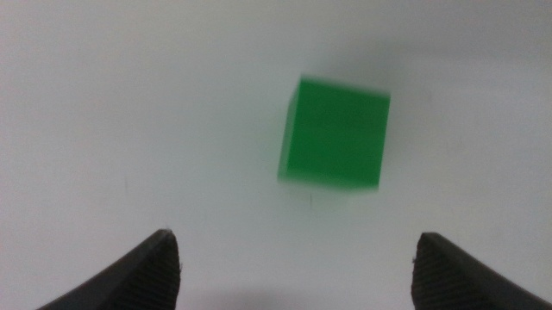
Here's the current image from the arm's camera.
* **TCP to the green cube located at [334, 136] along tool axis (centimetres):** 9
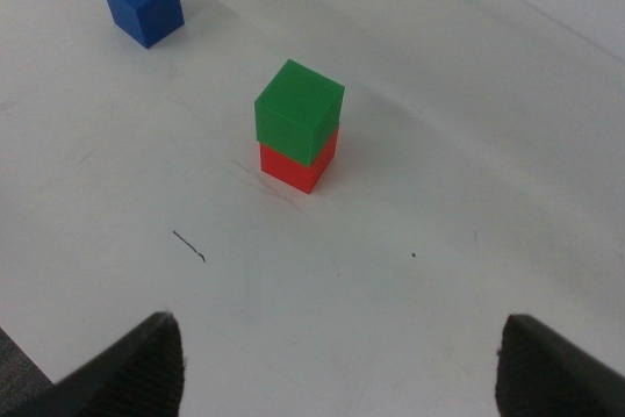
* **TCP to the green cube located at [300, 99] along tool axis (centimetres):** 30
